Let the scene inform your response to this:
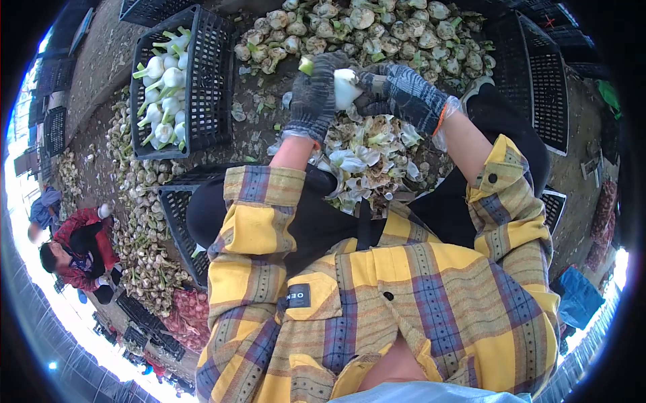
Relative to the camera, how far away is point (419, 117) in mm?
216

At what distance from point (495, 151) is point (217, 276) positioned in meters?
0.377

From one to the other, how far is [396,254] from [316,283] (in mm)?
113

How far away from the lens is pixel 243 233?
0.748ft

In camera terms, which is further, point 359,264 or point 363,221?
point 363,221

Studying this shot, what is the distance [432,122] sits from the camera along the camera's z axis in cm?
21.0

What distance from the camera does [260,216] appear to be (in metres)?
0.240

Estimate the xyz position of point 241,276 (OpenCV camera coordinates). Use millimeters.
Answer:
(-93, 91, 221)

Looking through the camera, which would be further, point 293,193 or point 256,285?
point 293,193

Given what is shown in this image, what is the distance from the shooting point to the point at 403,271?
0.225m

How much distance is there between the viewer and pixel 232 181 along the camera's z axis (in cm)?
27.1

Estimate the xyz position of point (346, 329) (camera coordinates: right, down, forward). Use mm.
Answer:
(28, 133, 180)

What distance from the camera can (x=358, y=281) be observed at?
0.743ft

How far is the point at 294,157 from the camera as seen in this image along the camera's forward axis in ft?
0.854

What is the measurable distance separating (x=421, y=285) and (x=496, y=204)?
0.468 ft

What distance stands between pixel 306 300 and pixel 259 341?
0.069 metres

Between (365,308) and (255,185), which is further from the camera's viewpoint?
(255,185)

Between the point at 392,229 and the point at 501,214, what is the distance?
189 mm

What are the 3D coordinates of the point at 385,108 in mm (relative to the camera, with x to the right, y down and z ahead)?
(96, -133, 268)

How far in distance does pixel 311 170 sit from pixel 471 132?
37.5 centimetres

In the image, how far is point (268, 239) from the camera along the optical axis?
240 mm
